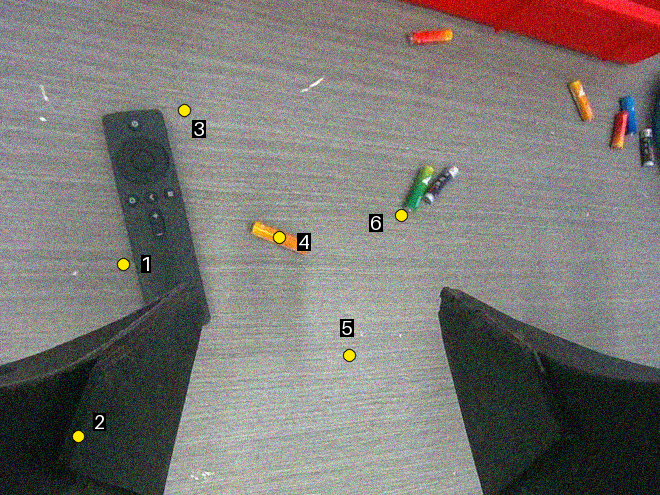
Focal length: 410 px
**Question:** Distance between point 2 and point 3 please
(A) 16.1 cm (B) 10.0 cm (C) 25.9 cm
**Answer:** C

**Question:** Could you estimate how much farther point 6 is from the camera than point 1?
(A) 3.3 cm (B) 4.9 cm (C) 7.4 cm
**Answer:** C

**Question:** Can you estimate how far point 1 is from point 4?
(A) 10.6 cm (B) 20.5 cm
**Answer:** A

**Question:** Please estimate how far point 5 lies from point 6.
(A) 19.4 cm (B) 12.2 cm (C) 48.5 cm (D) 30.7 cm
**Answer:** B

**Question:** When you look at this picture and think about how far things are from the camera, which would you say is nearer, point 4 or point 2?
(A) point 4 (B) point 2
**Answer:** B

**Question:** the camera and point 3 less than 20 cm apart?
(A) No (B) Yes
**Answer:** A

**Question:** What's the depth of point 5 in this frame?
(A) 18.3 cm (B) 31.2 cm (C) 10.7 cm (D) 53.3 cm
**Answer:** B

